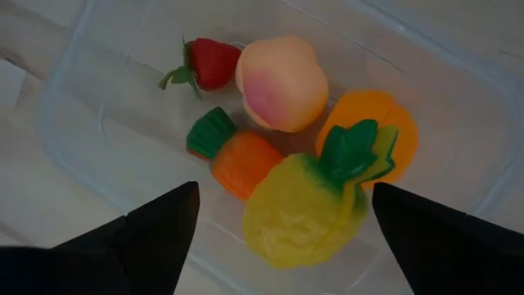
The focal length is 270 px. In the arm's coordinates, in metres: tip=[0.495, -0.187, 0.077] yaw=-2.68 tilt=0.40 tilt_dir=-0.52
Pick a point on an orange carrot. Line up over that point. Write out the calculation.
Orange carrot: at (245, 160)
Going straight down, the gripper lands at: (288, 195)
Gap right in the picture: about -0.029 m
Gap up in the picture: about 0.013 m
Picture right, in the arm's axes = (cos(yaw), sin(yaw)) = (cos(-2.68), sin(-2.68)) = (-0.895, -0.445)
Picture up, in the arm's axes = (-sin(yaw), cos(yaw)) = (0.445, -0.895)
Move = gap right * picture right + gap up * picture up = -0.029 * (-0.895, -0.445) + 0.013 * (0.445, -0.895) = (0.032, 0.001) m
Goal = tip + move = (0.495, -0.187) + (0.032, 0.001) = (0.527, -0.186) m
Distance to move = sqrt(0.032^2 + 0.001^2) = 0.032 m
Lined up already (within 0.02 m)? 0.032 >= 0.02, so no
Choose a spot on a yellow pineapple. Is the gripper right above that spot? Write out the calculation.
Yellow pineapple: at (299, 217)
Going straight down, the gripper lands at: (288, 195)
Gap right in the picture: about 0.004 m
Gap up in the picture: about -0.008 m
Picture right, in the arm's axes = (cos(yaw), sin(yaw)) = (cos(-2.68), sin(-2.68)) = (-0.895, -0.445)
Picture up, in the arm's axes = (-sin(yaw), cos(yaw)) = (0.445, -0.895)
Move = gap right * picture right + gap up * picture up = 0.004 * (-0.895, -0.445) + (-0.008) * (0.445, -0.895) = (-0.007, 0.005) m
Goal = tip + move = (0.495, -0.187) + (-0.007, 0.005) = (0.488, -0.182) m
Distance to move = sqrt((-0.007)^2 + 0.005^2) = 0.009 m
Lined up (within 0.02 m)? 0.009 < 0.02, so yes
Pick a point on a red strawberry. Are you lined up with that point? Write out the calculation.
Red strawberry: at (214, 63)
Going straight down, the gripper lands at: (288, 195)
Gap right in the picture: about -0.048 m
Gap up in the picture: about 0.069 m
Picture right, in the arm's axes = (cos(yaw), sin(yaw)) = (cos(-2.68), sin(-2.68)) = (-0.895, -0.445)
Picture up, in the arm's axes = (-sin(yaw), cos(yaw)) = (0.445, -0.895)
Move = gap right * picture right + gap up * picture up = -0.048 * (-0.895, -0.445) + 0.069 * (0.445, -0.895) = (0.074, -0.040) m
Goal = tip + move = (0.495, -0.187) + (0.074, -0.040) = (0.569, -0.227) m
Distance to move = sqrt(0.074^2 + (-0.040)^2) = 0.084 m
Lined up (within 0.02 m)? 0.084 >= 0.02, so no
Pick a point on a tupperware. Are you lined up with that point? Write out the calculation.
Tupperware: at (74, 106)
Going straight down, the gripper lands at: (288, 195)
Gap right in the picture: about -0.171 m
Gap up in the picture: about 0.051 m
Picture right, in the arm's axes = (cos(yaw), sin(yaw)) = (cos(-2.68), sin(-2.68)) = (-0.895, -0.445)
Picture up, in the arm's axes = (-sin(yaw), cos(yaw)) = (0.445, -0.895)
Move = gap right * picture right + gap up * picture up = -0.171 * (-0.895, -0.445) + 0.051 * (0.445, -0.895) = (0.176, 0.030) m
Goal = tip + move = (0.495, -0.187) + (0.176, 0.030) = (0.671, -0.157) m
Distance to move = sqrt(0.176^2 + 0.030^2) = 0.179 m
Lined up (within 0.02 m)? 0.179 >= 0.02, so no
